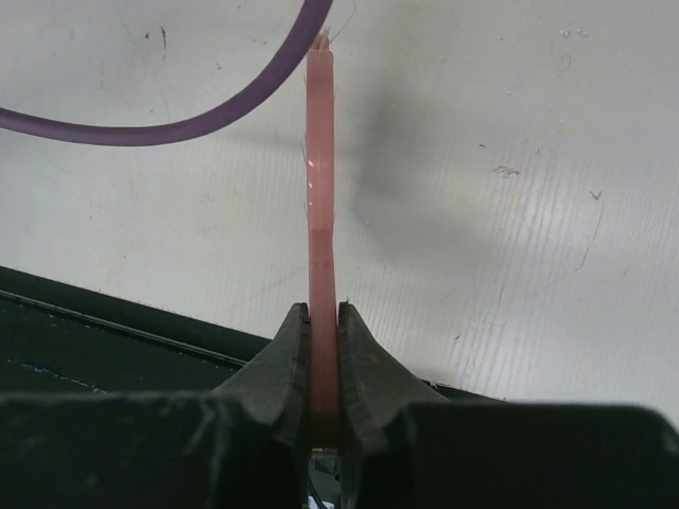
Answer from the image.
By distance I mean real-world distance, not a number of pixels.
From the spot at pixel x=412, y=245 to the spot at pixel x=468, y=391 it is 0.12 m.
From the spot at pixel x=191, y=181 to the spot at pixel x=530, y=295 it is 0.28 m.
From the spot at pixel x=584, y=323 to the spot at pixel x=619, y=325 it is 0.02 m.
